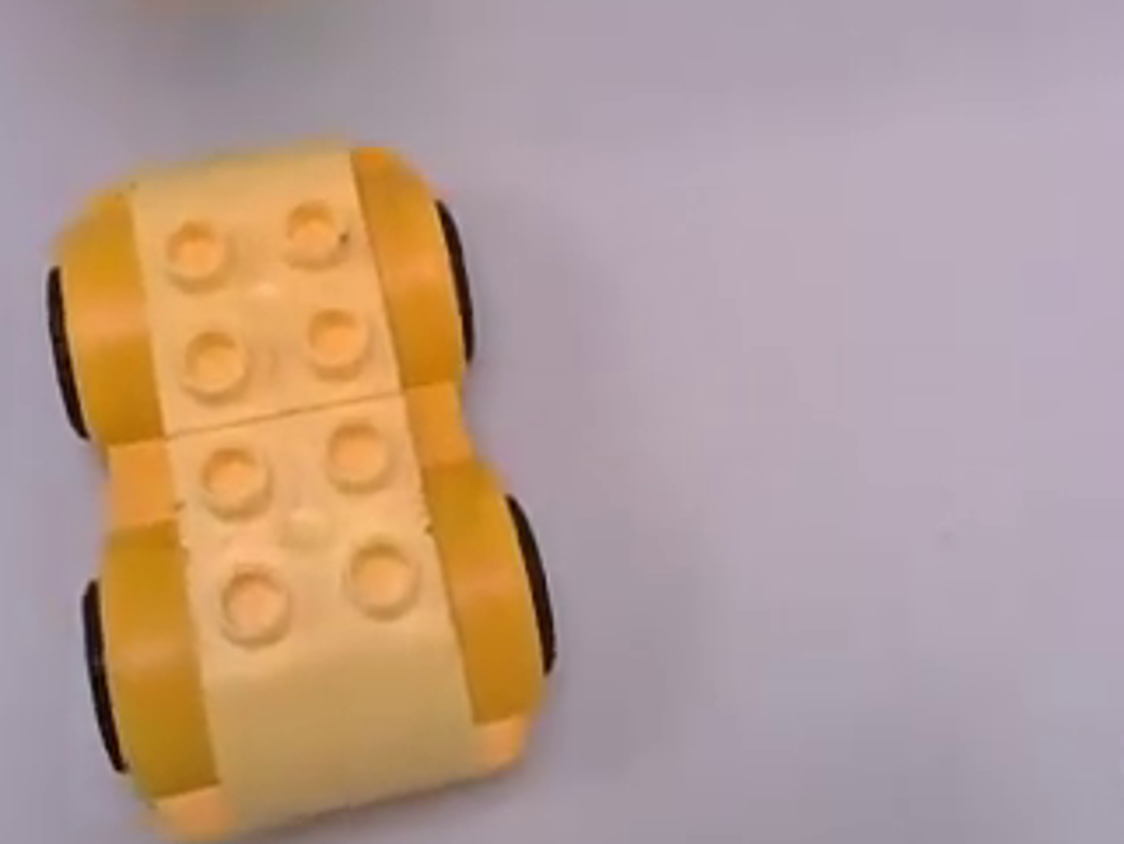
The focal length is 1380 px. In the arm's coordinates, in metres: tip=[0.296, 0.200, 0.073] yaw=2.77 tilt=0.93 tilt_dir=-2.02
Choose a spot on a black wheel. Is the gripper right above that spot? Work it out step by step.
Black wheel: at (526, 544)
Spot straight below the gripper: (404, 827)
Offset right in the image ≈ 0.014 m
Offset up in the image ≈ 0.035 m
Image right, in the arm's axes = (cos(yaw), sin(yaw)) = (cos(2.77), sin(2.77)) = (-0.932, 0.363)
Image up, in the arm's axes = (-sin(yaw), cos(yaw)) = (-0.363, -0.932)
Move = offset right * image right + offset up * image up = 0.014 * (-0.932, 0.363) + 0.035 * (-0.363, -0.932) = (-0.026, -0.028) m
Goal = tip + move = (0.296, 0.200) + (-0.026, -0.028) = (0.270, 0.172) m
Length of the move = sqrt((-0.026)^2 + (-0.028)^2) = 0.038 m
Lined up (within 0.02 m)? 0.038 >= 0.02, so no
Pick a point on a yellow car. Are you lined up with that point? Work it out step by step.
Yellow car: at (316, 621)
Spot straight below the gripper: (404, 827)
Offset right in the image ≈ -0.014 m
Offset up in the image ≈ 0.021 m
Image right, in the arm's axes = (cos(yaw), sin(yaw)) = (cos(2.77), sin(2.77)) = (-0.932, 0.363)
Image up, in the arm's axes = (-sin(yaw), cos(yaw)) = (-0.363, -0.932)
Move = offset right * image right + offset up * image up = -0.014 * (-0.932, 0.363) + 0.021 * (-0.363, -0.932) = (0.005, -0.025) m
Goal = tip + move = (0.296, 0.200) + (0.005, -0.025) = (0.301, 0.175) m
Length of the move = sqrt(0.005^2 + (-0.025)^2) = 0.025 m
Lined up (within 0.02 m)? 0.025 >= 0.02, so no
